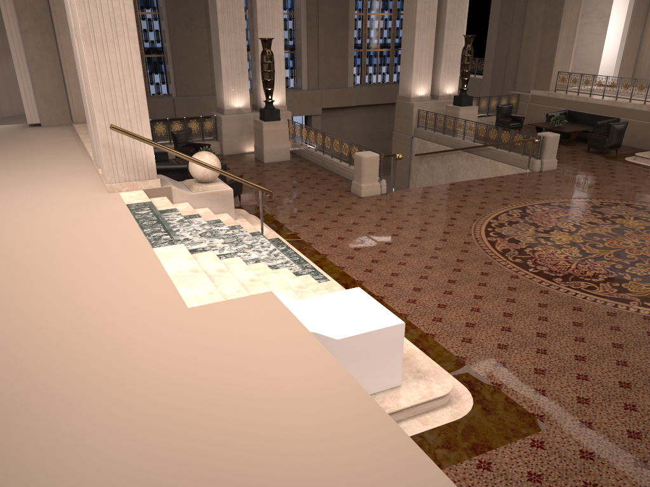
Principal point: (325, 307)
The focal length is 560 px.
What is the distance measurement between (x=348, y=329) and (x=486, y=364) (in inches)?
71.7

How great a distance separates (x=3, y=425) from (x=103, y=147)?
5302 millimetres

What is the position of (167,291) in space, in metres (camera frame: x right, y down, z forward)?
(-1.43, -0.15, 5.08)

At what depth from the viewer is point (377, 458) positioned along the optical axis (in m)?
3.14

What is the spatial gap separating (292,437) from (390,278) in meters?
4.66

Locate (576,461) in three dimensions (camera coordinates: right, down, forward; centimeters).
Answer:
(202, 124, 449)

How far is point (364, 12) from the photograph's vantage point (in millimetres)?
22555

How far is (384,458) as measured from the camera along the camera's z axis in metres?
3.14

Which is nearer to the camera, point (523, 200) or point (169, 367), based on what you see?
point (169, 367)

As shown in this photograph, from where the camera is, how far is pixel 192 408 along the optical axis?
355 centimetres

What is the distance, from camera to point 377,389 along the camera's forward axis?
16.6 ft

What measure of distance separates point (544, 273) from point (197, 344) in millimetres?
5470

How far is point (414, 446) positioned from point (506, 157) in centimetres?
1213

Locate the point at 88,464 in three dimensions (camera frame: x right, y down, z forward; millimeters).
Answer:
(-1311, 871, 3101)

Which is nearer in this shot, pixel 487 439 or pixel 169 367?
pixel 169 367

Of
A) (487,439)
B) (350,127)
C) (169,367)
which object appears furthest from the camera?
(350,127)

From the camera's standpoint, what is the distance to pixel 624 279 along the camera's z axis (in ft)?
25.2

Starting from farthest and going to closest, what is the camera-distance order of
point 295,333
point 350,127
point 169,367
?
point 350,127 > point 295,333 > point 169,367

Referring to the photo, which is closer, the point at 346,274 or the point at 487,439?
the point at 487,439

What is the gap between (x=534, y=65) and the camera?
721 inches

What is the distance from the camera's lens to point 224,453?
318 centimetres

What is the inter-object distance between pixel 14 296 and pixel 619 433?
214 inches

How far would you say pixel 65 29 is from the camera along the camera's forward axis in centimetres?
1170
